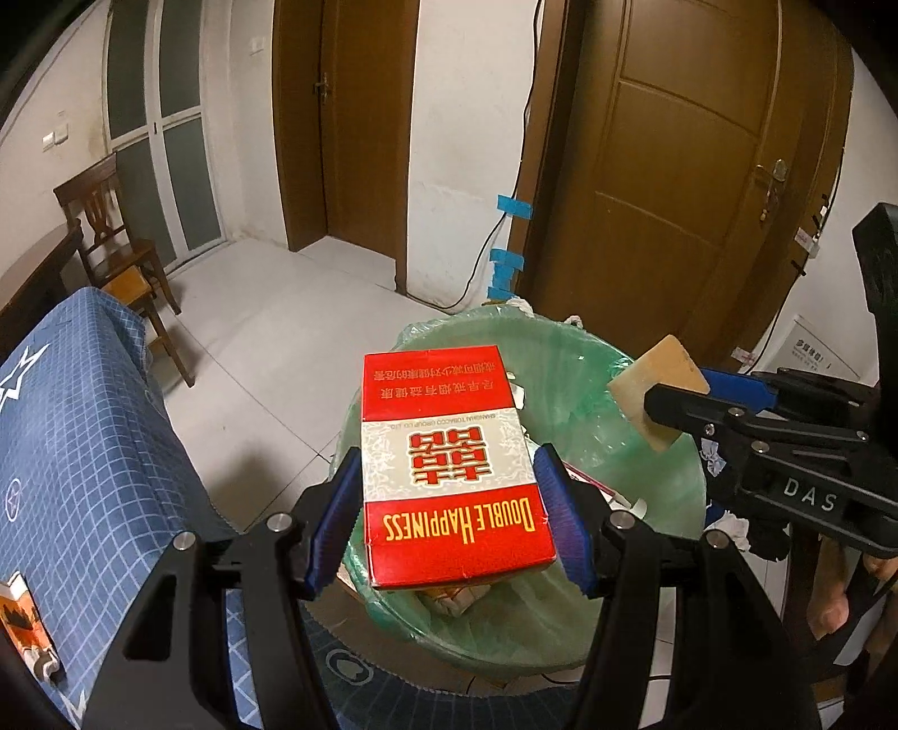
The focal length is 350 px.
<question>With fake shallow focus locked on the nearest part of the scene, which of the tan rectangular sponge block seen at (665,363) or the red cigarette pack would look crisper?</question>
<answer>the red cigarette pack</answer>
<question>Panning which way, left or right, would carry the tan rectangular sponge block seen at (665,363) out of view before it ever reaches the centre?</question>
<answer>left</answer>
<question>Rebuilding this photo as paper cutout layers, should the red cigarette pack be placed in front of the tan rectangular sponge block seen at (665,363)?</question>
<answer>yes</answer>
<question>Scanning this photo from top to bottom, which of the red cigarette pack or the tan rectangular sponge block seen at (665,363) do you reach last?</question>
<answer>the red cigarette pack</answer>
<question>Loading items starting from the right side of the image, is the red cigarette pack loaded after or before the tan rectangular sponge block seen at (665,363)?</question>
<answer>after</answer>
